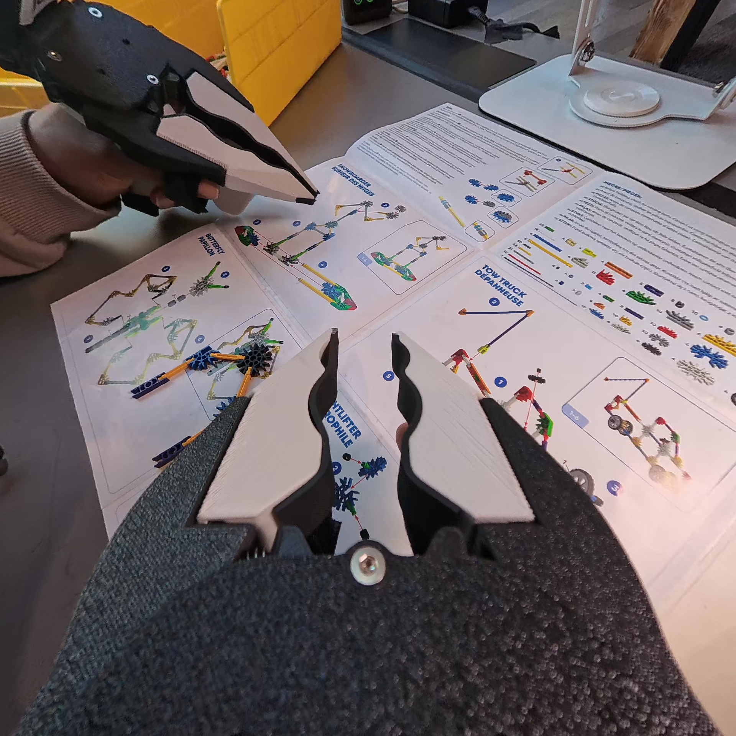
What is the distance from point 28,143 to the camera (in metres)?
0.205

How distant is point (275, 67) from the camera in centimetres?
33.2

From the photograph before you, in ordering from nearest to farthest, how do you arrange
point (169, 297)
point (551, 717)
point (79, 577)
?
point (551, 717), point (79, 577), point (169, 297)

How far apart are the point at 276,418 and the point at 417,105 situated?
0.407 m

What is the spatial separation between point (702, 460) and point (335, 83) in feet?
1.680

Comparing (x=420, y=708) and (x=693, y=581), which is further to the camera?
(x=693, y=581)

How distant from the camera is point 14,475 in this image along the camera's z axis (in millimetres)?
182

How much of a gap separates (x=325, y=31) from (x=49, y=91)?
0.385 meters

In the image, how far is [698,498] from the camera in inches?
5.60

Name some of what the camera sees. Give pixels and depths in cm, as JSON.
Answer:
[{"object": "black mat", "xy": [438, 51], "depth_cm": 40.4}, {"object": "yellow box", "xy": [278, 51], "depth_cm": 33.1}]

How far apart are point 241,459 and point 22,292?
1.079ft

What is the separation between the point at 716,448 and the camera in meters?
0.151

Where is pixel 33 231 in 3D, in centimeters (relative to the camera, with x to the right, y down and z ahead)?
(-25.7, -10.5, 23.7)

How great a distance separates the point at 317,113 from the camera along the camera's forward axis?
0.357 metres

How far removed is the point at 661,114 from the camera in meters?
0.278

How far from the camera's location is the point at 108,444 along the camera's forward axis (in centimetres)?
18.6

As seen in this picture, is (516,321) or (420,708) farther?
(516,321)

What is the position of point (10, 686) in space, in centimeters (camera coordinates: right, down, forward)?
(-15.6, 14.0, 13.5)
